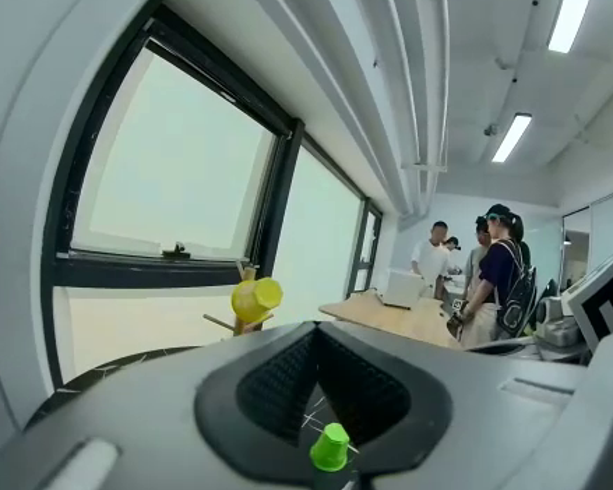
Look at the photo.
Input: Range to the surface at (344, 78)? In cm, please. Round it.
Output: Somewhere near 95 cm.
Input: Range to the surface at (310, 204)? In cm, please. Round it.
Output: Somewhere near 155 cm.
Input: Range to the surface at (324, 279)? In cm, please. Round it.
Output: Somewhere near 203 cm.
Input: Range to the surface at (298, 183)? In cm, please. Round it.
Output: Somewhere near 136 cm.
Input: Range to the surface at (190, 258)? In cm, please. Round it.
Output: Somewhere near 84 cm.
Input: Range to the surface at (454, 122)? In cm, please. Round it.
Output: Somewhere near 244 cm.
